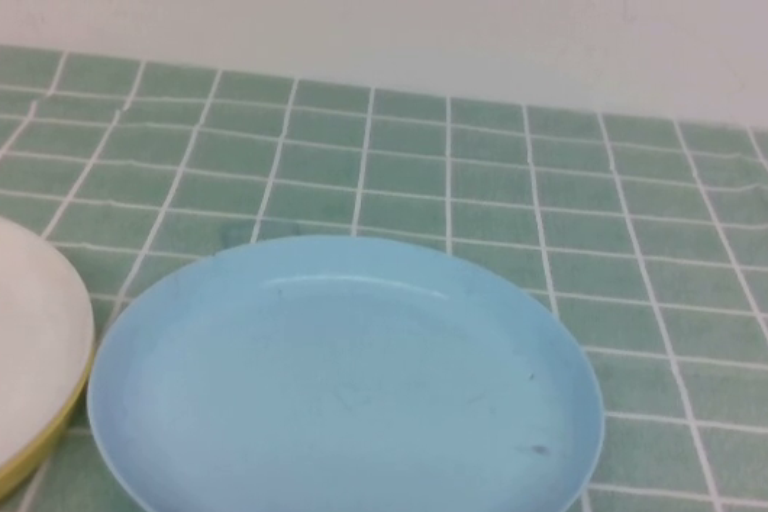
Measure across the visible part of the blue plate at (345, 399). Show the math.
True size ≈ 19.0 cm
Edges: (87, 411), (604, 411)
Size in the image = 604 − 87 = 517 px
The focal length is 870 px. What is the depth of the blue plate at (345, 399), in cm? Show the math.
Distance = focal length × true size / size in the image = 870 × 19.0 / 517 = 32.0 cm
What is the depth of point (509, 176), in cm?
51.1
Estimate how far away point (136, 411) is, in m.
0.324
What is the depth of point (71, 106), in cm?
52.1
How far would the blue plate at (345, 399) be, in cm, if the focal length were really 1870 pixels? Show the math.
Distance = focal length × true size / size in the image = 1870 × 19.0 / 517 = 68.7 cm
